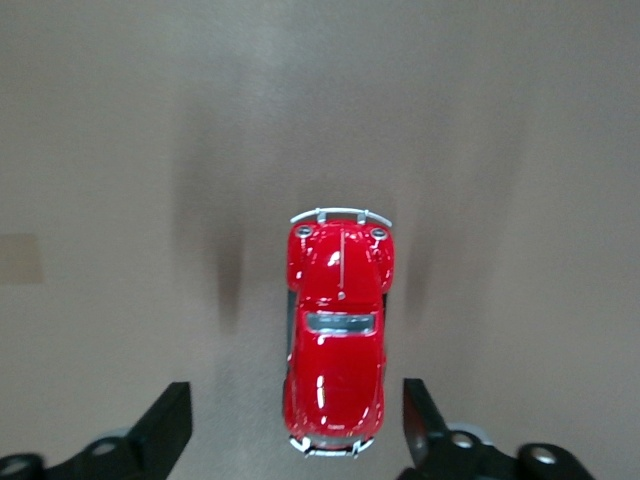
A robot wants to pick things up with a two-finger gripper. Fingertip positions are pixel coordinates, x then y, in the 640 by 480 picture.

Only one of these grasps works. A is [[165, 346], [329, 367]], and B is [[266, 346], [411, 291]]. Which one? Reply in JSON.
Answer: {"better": "B", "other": "finger_hits_object"}

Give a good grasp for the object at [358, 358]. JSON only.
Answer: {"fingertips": [[265, 335], [401, 339]]}

